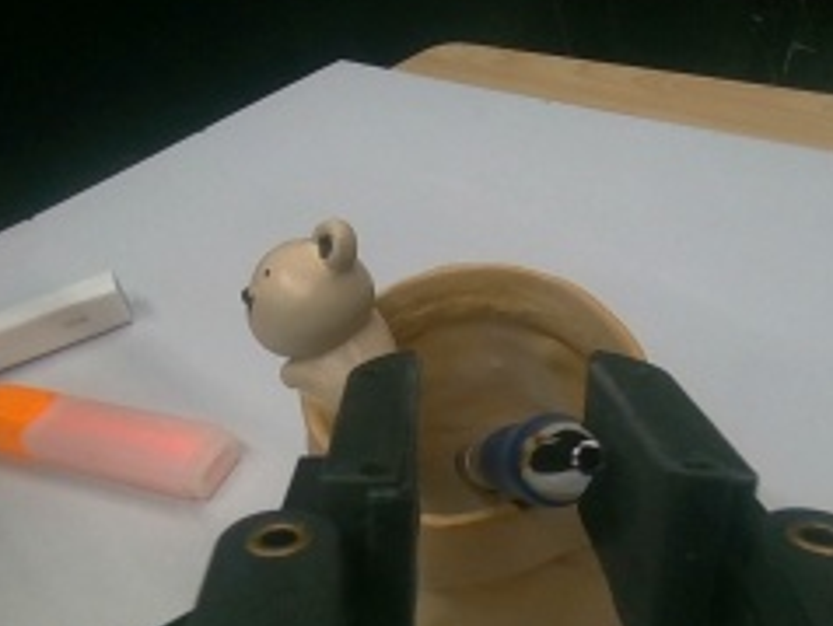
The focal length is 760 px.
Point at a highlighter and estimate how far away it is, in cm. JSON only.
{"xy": [148, 449], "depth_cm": 25.2}
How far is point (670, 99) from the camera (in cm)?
45.1
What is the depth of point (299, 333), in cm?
14.8
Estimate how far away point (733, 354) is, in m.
0.251
